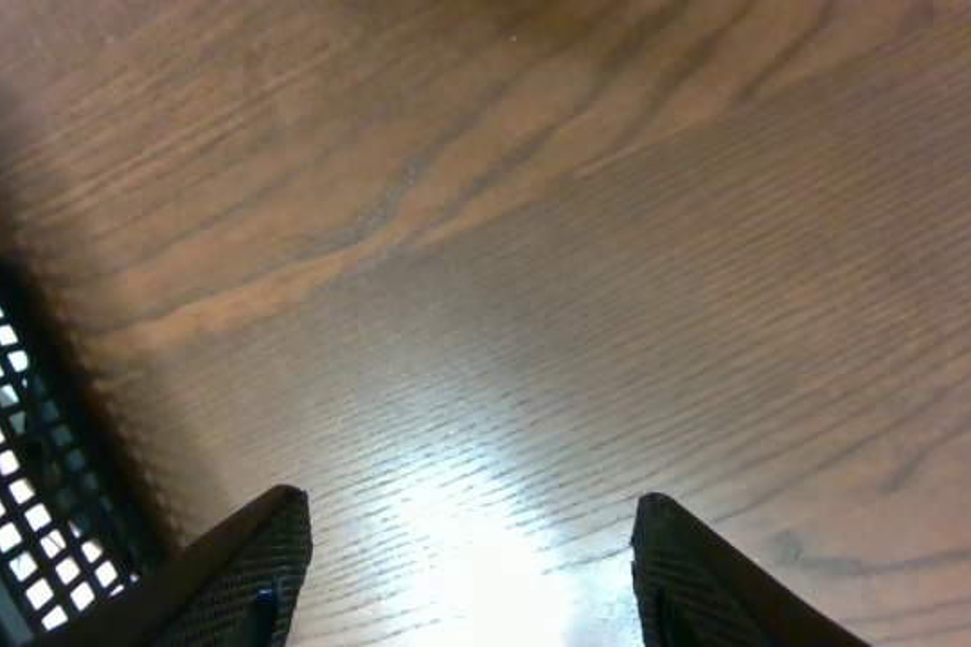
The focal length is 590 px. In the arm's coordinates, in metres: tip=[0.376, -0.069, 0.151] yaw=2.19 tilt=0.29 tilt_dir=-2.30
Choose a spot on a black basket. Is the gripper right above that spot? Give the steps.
Black basket: at (11, 475)
Spot straight below the gripper: (494, 346)
Offset right in the image: about -0.184 m
Offset up in the image: about -0.043 m
Image right, in the arm's axes = (cos(yaw), sin(yaw)) = (cos(2.19), sin(2.19)) = (-0.580, 0.814)
Image up, in the arm's axes = (-sin(yaw), cos(yaw)) = (-0.814, -0.580)
Move = offset right * image right + offset up * image up = -0.184 * (-0.580, 0.814) + (-0.043) * (-0.814, -0.580) = (0.142, -0.125) m
Goal = tip + move = (0.376, -0.069) + (0.142, -0.125) = (0.518, -0.194) m
Distance to move = sqrt(0.142^2 + (-0.125)^2) = 0.189 m
Lined up (within 0.02 m)? 0.189 >= 0.02, so no
